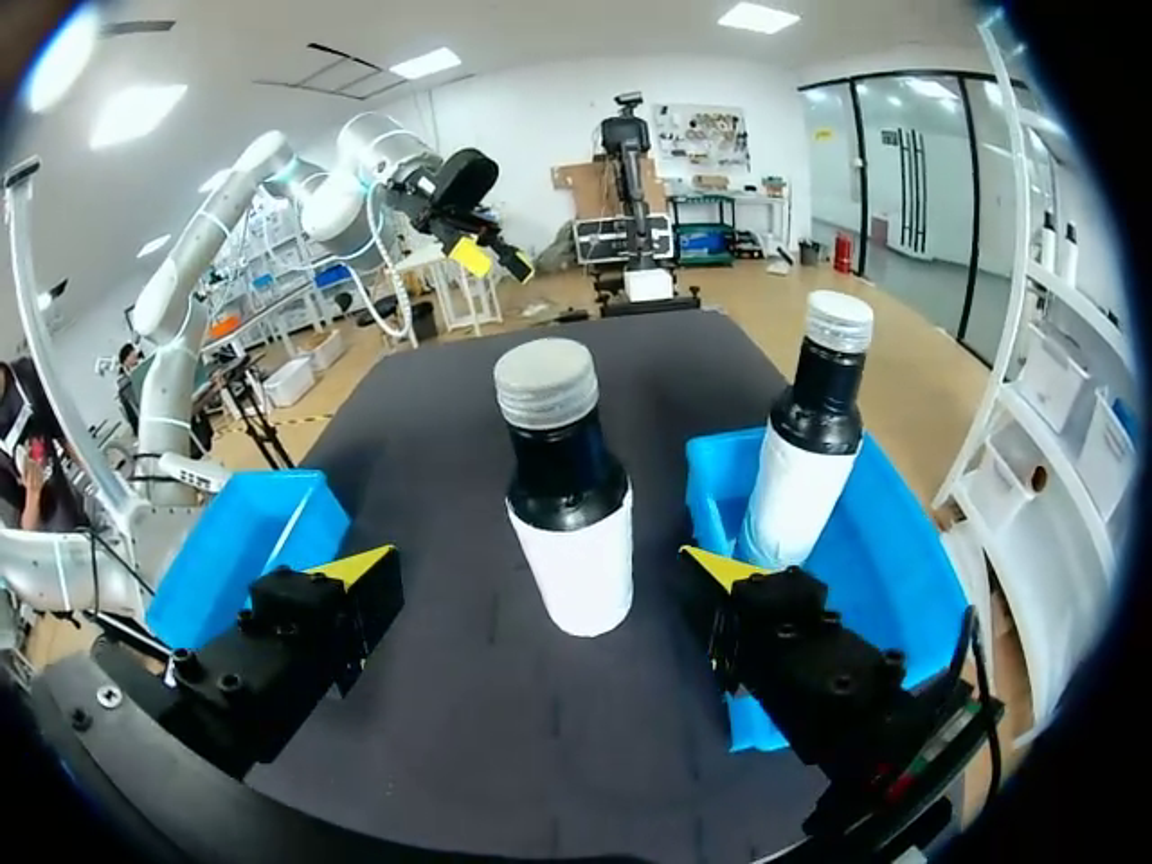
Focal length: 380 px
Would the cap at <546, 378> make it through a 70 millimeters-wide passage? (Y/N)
Y.
